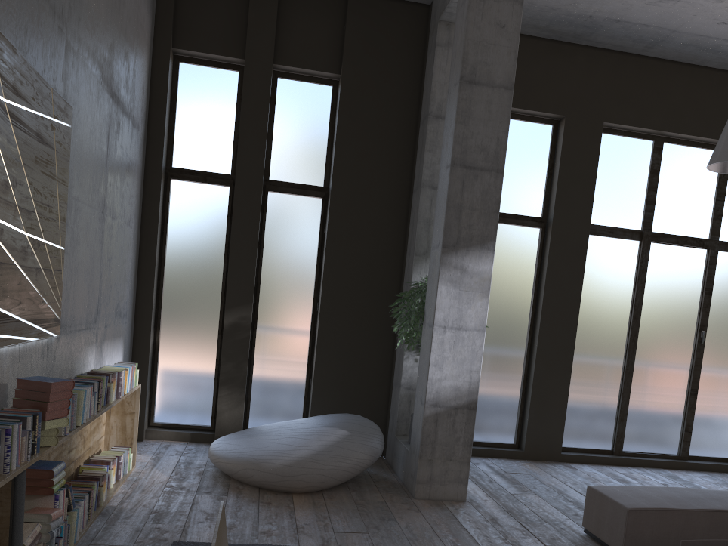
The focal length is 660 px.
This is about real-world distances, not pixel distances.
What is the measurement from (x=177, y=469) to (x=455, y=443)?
2662 mm

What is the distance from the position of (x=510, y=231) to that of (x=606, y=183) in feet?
4.58

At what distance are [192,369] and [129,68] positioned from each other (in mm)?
3212

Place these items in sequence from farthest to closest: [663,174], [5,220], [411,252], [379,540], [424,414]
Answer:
[663,174], [411,252], [424,414], [379,540], [5,220]

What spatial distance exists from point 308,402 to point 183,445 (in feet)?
4.97

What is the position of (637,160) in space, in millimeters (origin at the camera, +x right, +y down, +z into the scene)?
(3501, -1418, 8726)

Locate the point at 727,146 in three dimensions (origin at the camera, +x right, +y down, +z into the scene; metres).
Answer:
(2.66, -0.91, 5.00)

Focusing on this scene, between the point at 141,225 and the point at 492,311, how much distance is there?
428 centimetres

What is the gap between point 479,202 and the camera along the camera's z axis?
6.10 metres

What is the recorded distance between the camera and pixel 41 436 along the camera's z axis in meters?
3.49

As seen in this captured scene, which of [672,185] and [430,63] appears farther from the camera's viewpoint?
[672,185]

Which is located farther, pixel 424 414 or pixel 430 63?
pixel 430 63

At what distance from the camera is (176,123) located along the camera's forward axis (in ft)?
25.3

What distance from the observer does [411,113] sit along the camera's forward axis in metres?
7.78

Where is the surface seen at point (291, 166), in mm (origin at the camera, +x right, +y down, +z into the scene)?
(-836, -1203, 7873)

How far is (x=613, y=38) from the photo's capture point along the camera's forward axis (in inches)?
323

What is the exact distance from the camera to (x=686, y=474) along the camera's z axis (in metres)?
8.20

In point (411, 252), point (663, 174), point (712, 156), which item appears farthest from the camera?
point (663, 174)

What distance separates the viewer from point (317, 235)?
789 centimetres

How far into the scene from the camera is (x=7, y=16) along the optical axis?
11.6 feet

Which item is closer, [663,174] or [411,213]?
[411,213]

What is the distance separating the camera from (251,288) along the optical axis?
24.4ft

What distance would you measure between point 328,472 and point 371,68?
4.51m
